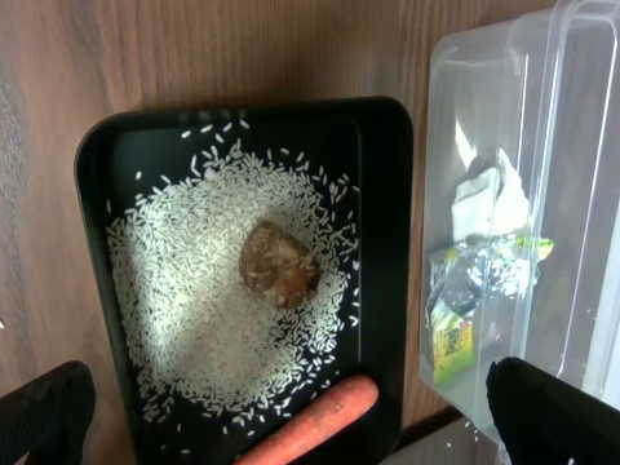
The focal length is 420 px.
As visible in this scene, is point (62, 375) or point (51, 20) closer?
point (62, 375)

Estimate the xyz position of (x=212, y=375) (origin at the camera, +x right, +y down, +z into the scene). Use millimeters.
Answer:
(-64, 93, 271)

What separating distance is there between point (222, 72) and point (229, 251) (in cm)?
10.3

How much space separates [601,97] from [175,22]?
1.000 feet

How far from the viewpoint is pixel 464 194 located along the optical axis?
34.3cm

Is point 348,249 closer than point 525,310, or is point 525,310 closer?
point 348,249

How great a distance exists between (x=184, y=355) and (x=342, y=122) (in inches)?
7.06

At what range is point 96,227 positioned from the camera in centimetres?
20.9

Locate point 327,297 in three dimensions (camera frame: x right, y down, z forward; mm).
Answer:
(12, 47, 305)

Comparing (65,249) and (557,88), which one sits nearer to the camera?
(65,249)

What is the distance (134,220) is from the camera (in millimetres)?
222

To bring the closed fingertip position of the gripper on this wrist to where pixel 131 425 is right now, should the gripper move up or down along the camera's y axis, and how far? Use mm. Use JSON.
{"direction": "down", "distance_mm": 83}

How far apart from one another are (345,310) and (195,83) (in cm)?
19.0

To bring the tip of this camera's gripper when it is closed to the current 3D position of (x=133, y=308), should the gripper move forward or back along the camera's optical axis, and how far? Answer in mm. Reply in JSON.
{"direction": "forward", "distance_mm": 138}

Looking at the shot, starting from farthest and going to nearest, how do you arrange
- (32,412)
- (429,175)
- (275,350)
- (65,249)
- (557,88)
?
(429,175) → (275,350) → (557,88) → (65,249) → (32,412)

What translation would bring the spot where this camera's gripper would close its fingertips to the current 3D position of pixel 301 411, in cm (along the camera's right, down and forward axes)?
(-0.2, 10.2, 22.4)

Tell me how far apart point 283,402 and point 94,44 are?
0.257 meters

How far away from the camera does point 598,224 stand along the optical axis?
343mm

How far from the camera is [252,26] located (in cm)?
23.1

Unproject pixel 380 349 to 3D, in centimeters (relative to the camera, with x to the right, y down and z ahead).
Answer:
(5.4, 9.0, 32.4)

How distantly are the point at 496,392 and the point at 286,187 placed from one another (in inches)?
7.46

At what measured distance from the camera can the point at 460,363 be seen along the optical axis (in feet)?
1.252

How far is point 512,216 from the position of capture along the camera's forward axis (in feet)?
1.146

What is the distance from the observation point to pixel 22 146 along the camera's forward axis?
7.47 inches

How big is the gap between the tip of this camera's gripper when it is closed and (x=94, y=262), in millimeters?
160

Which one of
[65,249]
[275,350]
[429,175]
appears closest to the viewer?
[65,249]

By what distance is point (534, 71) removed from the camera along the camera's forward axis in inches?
9.53
